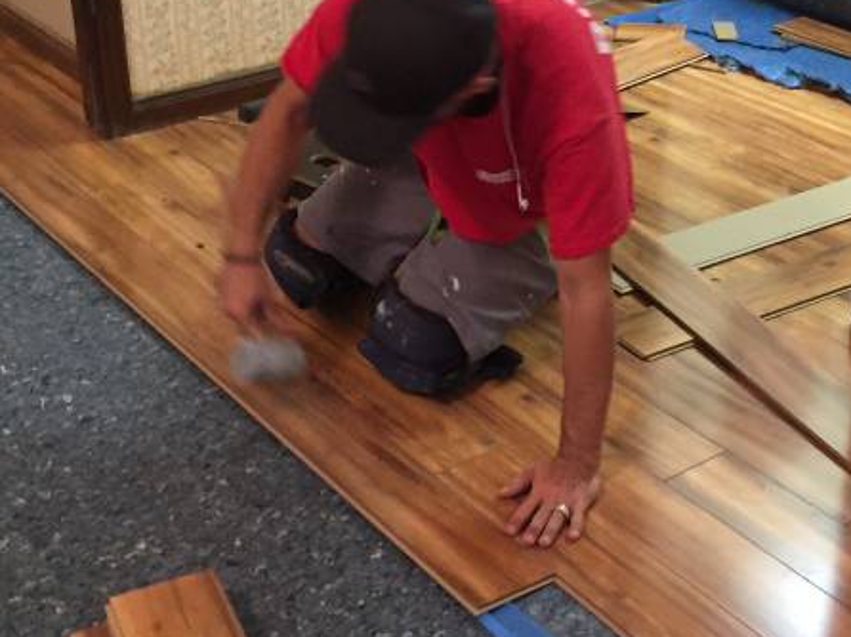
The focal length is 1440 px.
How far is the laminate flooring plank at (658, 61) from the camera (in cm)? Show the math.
Edge pixels: (618, 86), (703, 52)
Actual span ≈ 23.5 cm
Span in the image = √((703 − 618)² + (86 − 52)²) = 92 px
Depth = focal length × actual span ÷ span in the image = 1440 × 23.5 ÷ 92 = 367.8 cm
